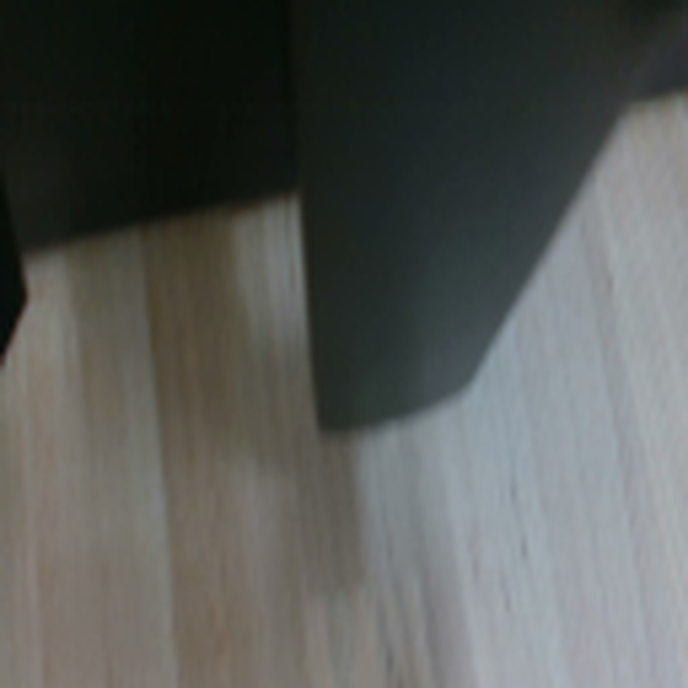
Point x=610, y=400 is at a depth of 18.7 centimeters.
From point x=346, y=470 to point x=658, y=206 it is 10.8 centimeters.
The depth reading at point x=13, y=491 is 18.1 centimeters.
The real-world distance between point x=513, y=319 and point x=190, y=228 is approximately 9.5 centimeters.
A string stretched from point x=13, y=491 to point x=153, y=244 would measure 6.3 centimeters.
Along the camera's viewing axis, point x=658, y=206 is 19.6 centimeters out.
